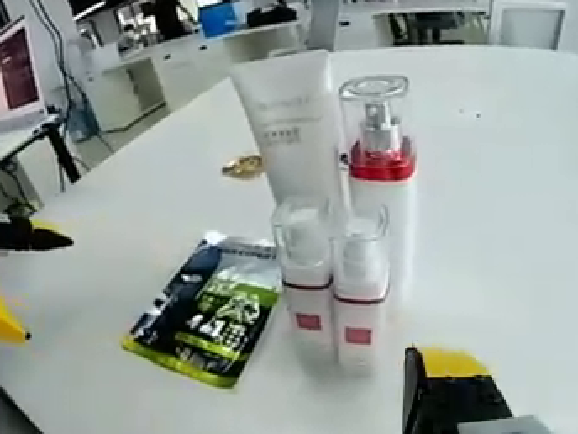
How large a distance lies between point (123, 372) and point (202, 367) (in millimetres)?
70

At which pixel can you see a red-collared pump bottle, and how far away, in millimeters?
(380, 174), 192 millimeters

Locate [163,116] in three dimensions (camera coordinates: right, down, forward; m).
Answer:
(-1.301, -1.071, 3.499)

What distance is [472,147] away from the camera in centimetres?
43.5

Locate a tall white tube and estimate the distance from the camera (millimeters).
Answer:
(283, 140), 212 millimeters

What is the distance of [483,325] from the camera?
0.232 m

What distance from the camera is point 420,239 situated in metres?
0.321

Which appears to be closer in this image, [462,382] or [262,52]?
[462,382]

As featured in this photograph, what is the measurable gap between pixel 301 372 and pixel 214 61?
2755 mm

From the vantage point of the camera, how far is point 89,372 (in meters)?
0.250

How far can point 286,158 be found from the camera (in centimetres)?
21.8

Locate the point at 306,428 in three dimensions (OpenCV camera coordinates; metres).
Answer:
(0.019, 0.133, 0.199)

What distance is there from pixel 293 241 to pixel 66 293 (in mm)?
307

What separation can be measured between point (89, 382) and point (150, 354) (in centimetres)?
6.0

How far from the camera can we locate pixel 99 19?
432.1 cm

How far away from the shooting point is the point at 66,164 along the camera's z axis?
0.797 metres

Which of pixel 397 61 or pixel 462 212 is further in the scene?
pixel 397 61

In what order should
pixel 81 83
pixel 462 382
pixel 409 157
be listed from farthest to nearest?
1. pixel 81 83
2. pixel 409 157
3. pixel 462 382

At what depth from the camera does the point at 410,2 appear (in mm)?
2376
